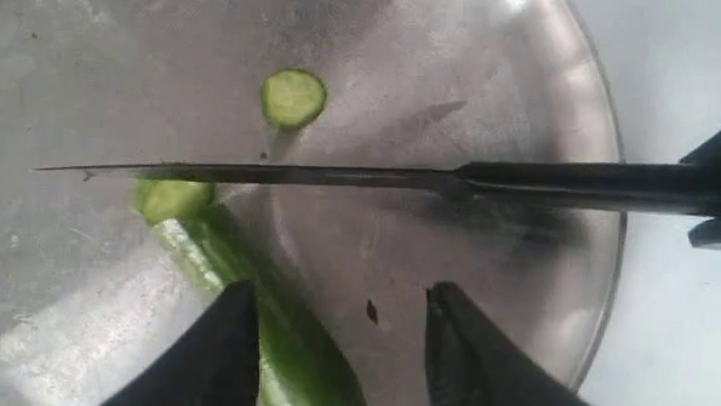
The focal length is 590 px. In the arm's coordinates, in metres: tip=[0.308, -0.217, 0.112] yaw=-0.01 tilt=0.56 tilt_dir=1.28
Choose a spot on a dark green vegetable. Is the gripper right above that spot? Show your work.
Dark green vegetable: at (296, 358)
Spot straight below the gripper: (302, 307)
Offset right in the picture ≈ -0.003 m
Offset up in the picture ≈ -0.013 m
Picture right, in the arm's axes = (cos(yaw), sin(yaw)) = (cos(-0.01), sin(-0.01)) = (1.000, -0.010)
Picture up, in the arm's axes = (-sin(yaw), cos(yaw)) = (0.010, 1.000)
Move = offset right × picture right + offset up × picture up = -0.003 × (1.000, -0.010) + (-0.013) × (0.010, 1.000) = (-0.003, -0.013) m
Target = tip + move = (0.308, -0.217) + (-0.003, -0.013) = (0.305, -0.230) m
Distance to move = √((-0.003)² + (-0.013)²) = 0.013 m
Lined up (within 0.02 m)? 0.013 < 0.02, so yes
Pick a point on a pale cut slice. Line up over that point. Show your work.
Pale cut slice: at (293, 96)
Spot straight below the gripper: (302, 307)
Offset right in the picture ≈ -0.003 m
Offset up in the picture ≈ 0.072 m
Picture right, in the arm's axes = (cos(yaw), sin(yaw)) = (cos(-0.01), sin(-0.01)) = (1.000, -0.010)
Picture up, in the arm's axes = (-sin(yaw), cos(yaw)) = (0.010, 1.000)
Move = offset right × picture right + offset up × picture up = -0.003 × (1.000, -0.010) + 0.072 × (0.010, 1.000) = (-0.002, 0.072) m
Target = tip + move = (0.308, -0.217) + (-0.002, 0.072) = (0.306, -0.145) m
Distance to move = √((-0.002)² + 0.072²) = 0.072 m
Lined up already (within 0.02 m)? 0.072 ≥ 0.02, so no
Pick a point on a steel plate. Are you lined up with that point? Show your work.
Steel plate: at (520, 36)
Spot straight below the gripper: (302, 307)
Offset right in the picture ≈ 0.083 m
Offset up in the picture ≈ 0.101 m
Picture right, in the arm's axes = (cos(yaw), sin(yaw)) = (cos(-0.01), sin(-0.01)) = (1.000, -0.010)
Picture up, in the arm's axes = (-sin(yaw), cos(yaw)) = (0.010, 1.000)
Move = offset right × picture right + offset up × picture up = 0.083 × (1.000, -0.010) + 0.101 × (0.010, 1.000) = (0.084, 0.100) m
Target = tip + move = (0.308, -0.217) + (0.084, 0.100) = (0.392, -0.117) m
Distance to move = √(0.084² + 0.100²) = 0.131 m
Lined up (within 0.02 m)? 0.131 ≥ 0.02, so no
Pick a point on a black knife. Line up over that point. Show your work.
Black knife: at (279, 175)
Spot straight below the gripper: (302, 307)
Offset right in the picture ≈ -0.007 m
Offset up in the picture ≈ 0.045 m
Picture right, in the arm's axes = (cos(yaw), sin(yaw)) = (cos(-0.01), sin(-0.01)) = (1.000, -0.010)
Picture up, in the arm's axes = (-sin(yaw), cos(yaw)) = (0.010, 1.000)
Move = offset right × picture right + offset up × picture up = -0.007 × (1.000, -0.010) + 0.045 × (0.010, 1.000) = (-0.007, 0.045) m
Target = tip + move = (0.308, -0.217) + (-0.007, 0.045) = (0.301, -0.172) m
Distance to move = √((-0.007)² + 0.045²) = 0.046 m
Lined up already (within 0.02 m)? 0.046 ≥ 0.02, so no
